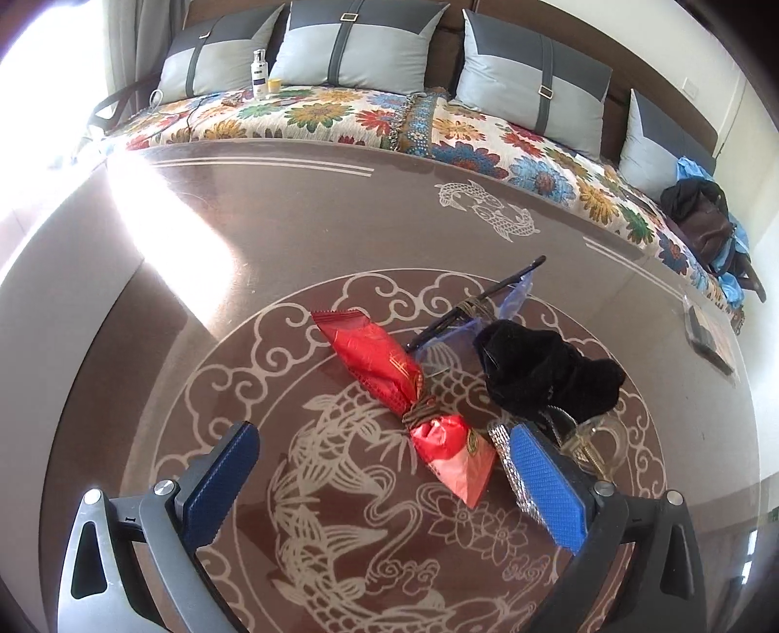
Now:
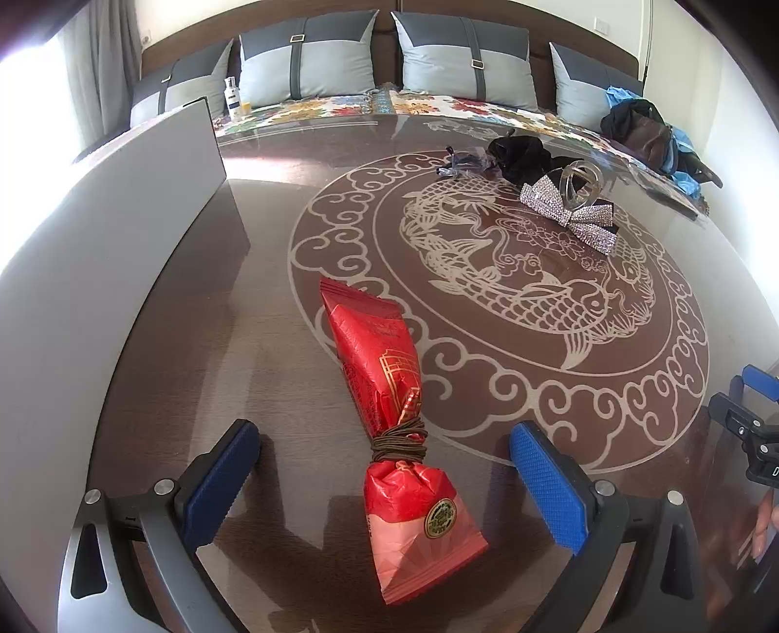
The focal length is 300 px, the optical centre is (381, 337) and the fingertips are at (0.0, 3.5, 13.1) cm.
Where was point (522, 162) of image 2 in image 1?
[519, 390]
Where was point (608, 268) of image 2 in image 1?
[544, 569]
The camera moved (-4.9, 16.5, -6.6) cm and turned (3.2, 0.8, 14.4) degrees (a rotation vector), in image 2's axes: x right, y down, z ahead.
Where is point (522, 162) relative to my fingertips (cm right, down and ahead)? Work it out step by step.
Same point in image 1: (519, 390)
Lens distortion: too large to triangulate
Depth: about 20.1 cm
Right of the camera: about 11.9 cm
Down from the camera: about -14.7 cm
Offset = (right, down, depth) - fingertips = (11.9, -14.7, 20.1) - (0.0, 3.5, 13.1) = (11.9, -18.2, 7.0) cm
Is that point where the fingertips would close? no
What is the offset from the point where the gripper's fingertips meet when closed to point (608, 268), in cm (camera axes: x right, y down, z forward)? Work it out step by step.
Same point in image 1: (544, 569)
Lens distortion: too large to triangulate
Depth: about 17.6 cm
Right of the camera: about 17.3 cm
Down from the camera: about -5.3 cm
Offset = (right, down, depth) - fingertips = (17.3, -5.3, 17.6) - (0.0, 3.5, 13.1) = (17.3, -8.8, 4.5) cm
Is that point where the fingertips would close? no
